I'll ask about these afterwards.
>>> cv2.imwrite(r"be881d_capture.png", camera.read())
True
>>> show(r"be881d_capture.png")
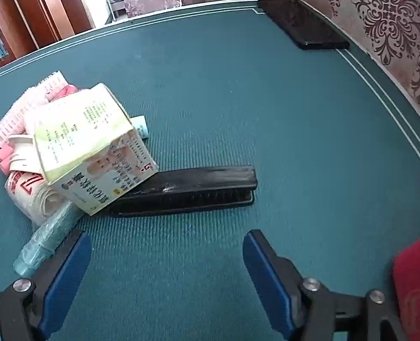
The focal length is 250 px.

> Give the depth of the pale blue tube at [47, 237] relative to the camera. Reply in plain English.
The camera is separated from the pale blue tube at [47, 237] by 0.135 m.
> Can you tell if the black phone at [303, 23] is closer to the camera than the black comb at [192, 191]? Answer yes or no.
No.
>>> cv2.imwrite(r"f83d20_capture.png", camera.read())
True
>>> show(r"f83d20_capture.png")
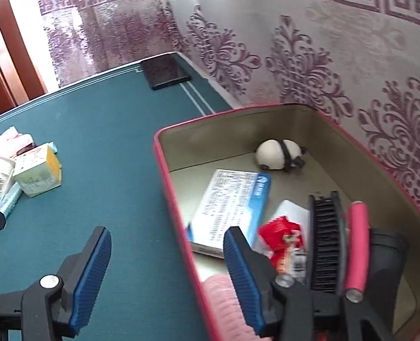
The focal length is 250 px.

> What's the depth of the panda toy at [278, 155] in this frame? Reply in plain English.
From the viewpoint of this photo, the panda toy at [278, 155] is 0.250 m away.
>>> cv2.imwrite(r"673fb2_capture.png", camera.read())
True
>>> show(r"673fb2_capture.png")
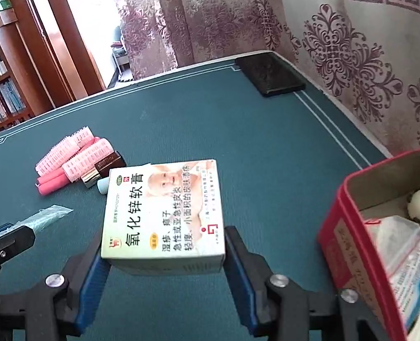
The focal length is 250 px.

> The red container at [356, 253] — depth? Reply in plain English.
The scene depth at the red container at [356, 253] is 0.136 m.
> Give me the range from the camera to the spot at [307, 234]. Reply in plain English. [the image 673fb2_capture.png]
The camera's distance to the spot at [307, 234] comes out to 0.209 m.
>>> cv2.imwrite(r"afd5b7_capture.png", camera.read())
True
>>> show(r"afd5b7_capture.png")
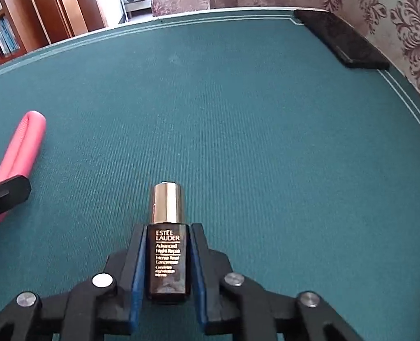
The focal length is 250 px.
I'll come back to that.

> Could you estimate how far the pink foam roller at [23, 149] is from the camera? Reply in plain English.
The picture puts the pink foam roller at [23, 149] at a depth of 0.162 m.
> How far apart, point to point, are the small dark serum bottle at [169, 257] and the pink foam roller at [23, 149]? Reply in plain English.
The distance from the small dark serum bottle at [169, 257] to the pink foam roller at [23, 149] is 0.156 m.
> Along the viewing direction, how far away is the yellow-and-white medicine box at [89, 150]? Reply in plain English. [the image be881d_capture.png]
The yellow-and-white medicine box at [89, 150] lies at roughly 0.105 m from the camera.
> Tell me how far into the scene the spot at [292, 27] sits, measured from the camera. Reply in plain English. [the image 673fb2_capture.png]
The picture puts the spot at [292, 27] at a depth of 0.366 m.
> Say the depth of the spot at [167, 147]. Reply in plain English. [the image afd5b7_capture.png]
The estimated depth of the spot at [167, 147] from the camera is 0.185 m.
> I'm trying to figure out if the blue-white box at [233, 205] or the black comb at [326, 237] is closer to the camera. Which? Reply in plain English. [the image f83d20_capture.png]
Of the blue-white box at [233, 205] and the black comb at [326, 237], the camera is closer to the black comb.
